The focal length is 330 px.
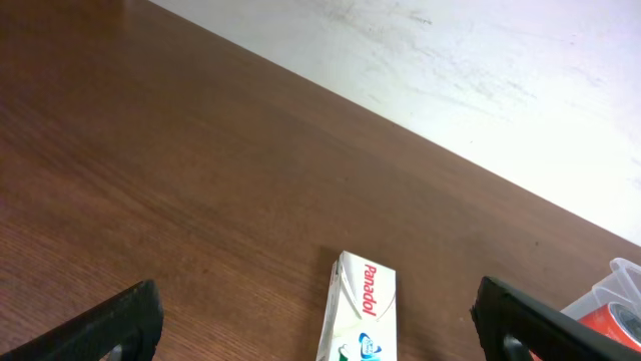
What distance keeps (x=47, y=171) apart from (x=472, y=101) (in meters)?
0.572

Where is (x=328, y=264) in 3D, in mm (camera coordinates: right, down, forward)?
(6, 77, 301)

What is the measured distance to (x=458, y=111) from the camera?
56.2cm

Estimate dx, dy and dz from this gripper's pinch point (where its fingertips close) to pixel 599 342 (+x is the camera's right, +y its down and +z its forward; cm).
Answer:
(5.2, -0.4, -3.6)

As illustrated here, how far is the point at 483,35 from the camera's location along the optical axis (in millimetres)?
493

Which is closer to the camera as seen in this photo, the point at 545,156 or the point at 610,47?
the point at 610,47

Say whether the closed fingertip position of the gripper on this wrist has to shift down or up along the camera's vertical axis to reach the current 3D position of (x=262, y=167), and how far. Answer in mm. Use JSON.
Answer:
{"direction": "up", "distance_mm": 49}

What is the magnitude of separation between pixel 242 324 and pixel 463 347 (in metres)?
0.194

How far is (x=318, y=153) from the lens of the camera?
43.6cm

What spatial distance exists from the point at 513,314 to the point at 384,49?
0.537 meters

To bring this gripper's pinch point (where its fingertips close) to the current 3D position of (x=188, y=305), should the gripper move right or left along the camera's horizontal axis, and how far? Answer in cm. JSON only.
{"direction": "left", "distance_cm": 9.3}

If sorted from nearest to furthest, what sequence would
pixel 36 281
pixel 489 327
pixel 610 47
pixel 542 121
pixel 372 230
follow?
1. pixel 489 327
2. pixel 36 281
3. pixel 372 230
4. pixel 610 47
5. pixel 542 121

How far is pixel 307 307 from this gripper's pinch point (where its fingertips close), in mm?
180

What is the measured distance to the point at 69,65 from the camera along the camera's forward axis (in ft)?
1.265

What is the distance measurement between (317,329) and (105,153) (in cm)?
25.1

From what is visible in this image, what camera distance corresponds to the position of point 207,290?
24.2 centimetres

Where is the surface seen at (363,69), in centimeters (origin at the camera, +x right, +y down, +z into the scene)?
(7.3, -19.7, 57.4)

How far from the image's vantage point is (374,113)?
602 mm

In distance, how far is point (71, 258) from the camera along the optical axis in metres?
0.224

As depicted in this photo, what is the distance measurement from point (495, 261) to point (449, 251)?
68mm

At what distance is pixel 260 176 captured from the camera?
0.359 m

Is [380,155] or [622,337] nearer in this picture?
[622,337]

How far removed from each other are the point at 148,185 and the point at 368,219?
0.745 ft

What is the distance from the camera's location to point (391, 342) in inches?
9.14

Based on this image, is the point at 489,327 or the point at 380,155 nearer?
the point at 489,327

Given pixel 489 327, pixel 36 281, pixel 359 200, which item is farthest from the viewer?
pixel 359 200

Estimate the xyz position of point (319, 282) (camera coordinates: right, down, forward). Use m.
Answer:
(-0.002, 0.088, 0.284)
